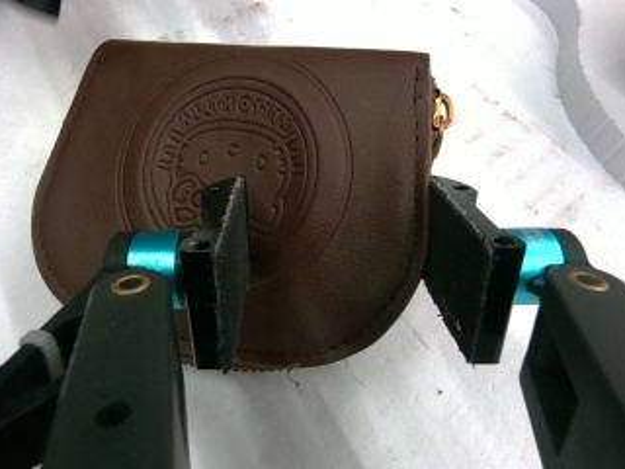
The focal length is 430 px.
**Calculate the distance from the round embossed emblem located at (233, 147) to the surface at (418, 215).
[a] 9.7 centimeters
[b] 19.8 centimeters
[c] 4.7 centimeters**
[c]

**does the surface at (104, 356) exceed 8 centimeters in distance from the camera
[a] No
[b] Yes**
[a]

**How far does the round embossed emblem located at (233, 147) lie from the point of view of this shot?
[a] 10.2 centimeters
[b] 5.4 centimeters
[c] 19.2 centimeters
[d] 36.2 centimeters**
[a]

**The surface at (416, 407) from the surface at (473, 45), distance?
[a] 31.8 centimeters
[b] 16.8 centimeters**
[b]

